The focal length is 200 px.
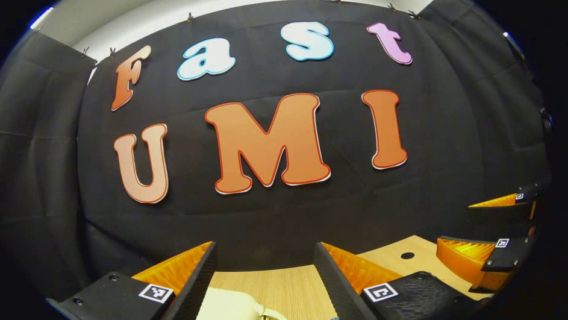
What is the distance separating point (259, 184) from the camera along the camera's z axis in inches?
25.35

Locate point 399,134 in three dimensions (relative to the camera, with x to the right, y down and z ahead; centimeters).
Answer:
(44.1, -11.1, 63.8)

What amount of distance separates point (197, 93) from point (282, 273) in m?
0.87

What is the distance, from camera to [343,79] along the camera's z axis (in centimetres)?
64.1

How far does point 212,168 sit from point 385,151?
62.3cm

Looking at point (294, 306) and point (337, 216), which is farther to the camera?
point (337, 216)

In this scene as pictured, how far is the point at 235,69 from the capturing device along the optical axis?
62.5 centimetres

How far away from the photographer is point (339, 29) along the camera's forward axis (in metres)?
0.64

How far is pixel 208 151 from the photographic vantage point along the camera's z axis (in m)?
0.63

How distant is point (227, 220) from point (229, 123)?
38.9cm

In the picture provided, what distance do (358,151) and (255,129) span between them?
14.52 inches

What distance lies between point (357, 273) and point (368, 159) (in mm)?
631

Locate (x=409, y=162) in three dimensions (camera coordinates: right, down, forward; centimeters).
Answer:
(49.8, 0.9, 64.5)

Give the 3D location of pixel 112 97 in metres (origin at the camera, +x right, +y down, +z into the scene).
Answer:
(-0.791, -0.344, 0.590)

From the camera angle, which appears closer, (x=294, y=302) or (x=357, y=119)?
(x=294, y=302)

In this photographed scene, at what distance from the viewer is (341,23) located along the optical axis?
64.7 cm

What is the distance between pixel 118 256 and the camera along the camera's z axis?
22.75 inches

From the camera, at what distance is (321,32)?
63.7cm

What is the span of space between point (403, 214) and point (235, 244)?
2.236 ft

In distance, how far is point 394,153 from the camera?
0.64m

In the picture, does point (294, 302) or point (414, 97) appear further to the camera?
point (414, 97)
